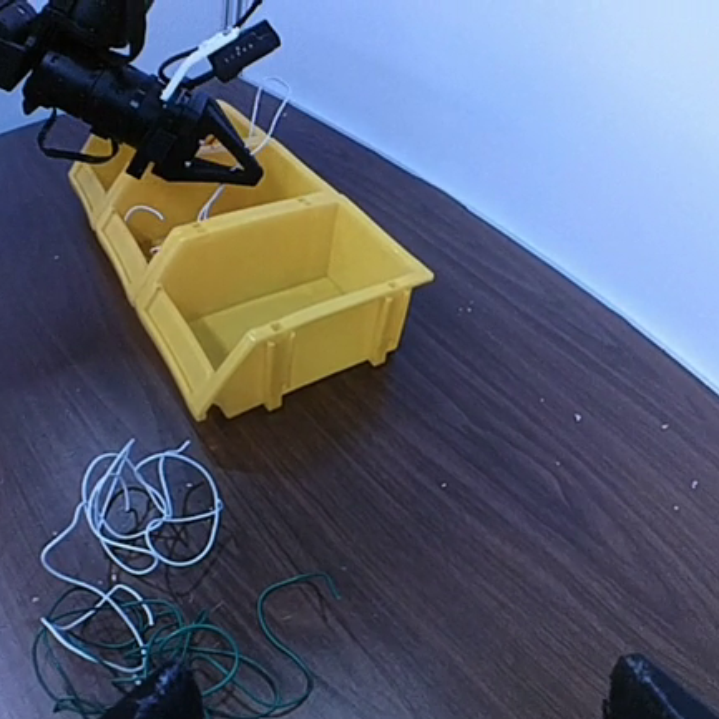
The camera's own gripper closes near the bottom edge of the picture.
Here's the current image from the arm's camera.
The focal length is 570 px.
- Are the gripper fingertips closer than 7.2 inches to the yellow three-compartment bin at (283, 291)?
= No.
